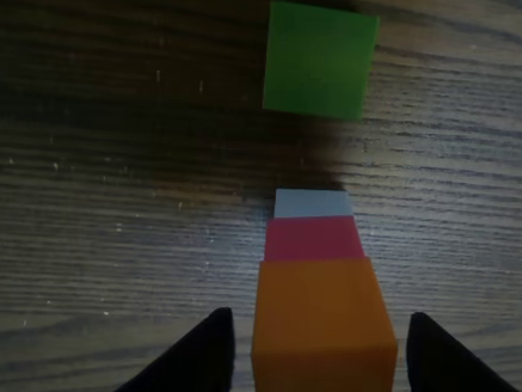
With y measured upward from the image's bottom edge, is the y of the orange cube at (324,332) greater than the y of the green cube at (320,60)?
no
Picture a shutter sliding up over the image from the bottom. Which gets covered first: the orange cube at (324,332) or the pale blue cube at (313,204)?
the orange cube
